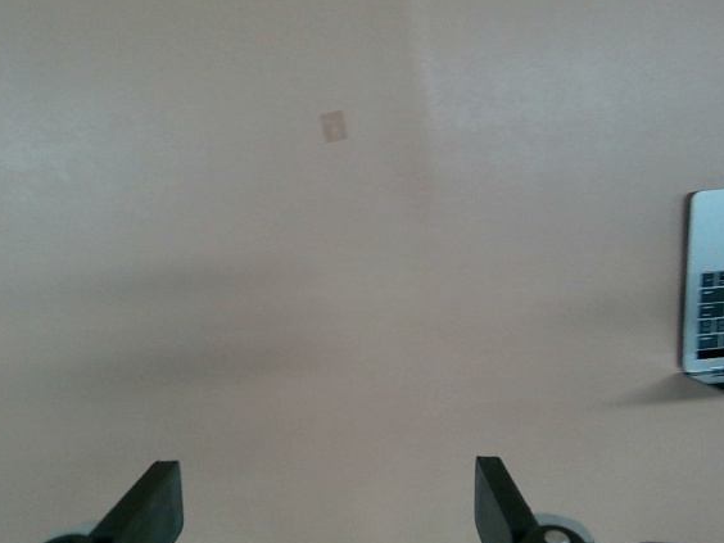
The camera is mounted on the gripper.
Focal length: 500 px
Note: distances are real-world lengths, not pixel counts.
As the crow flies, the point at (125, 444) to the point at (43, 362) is 13.4 centimetres.
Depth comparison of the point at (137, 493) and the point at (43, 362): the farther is the point at (43, 362).
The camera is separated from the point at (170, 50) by 51.0 centimetres.
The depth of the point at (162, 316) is 56.0 centimetres.
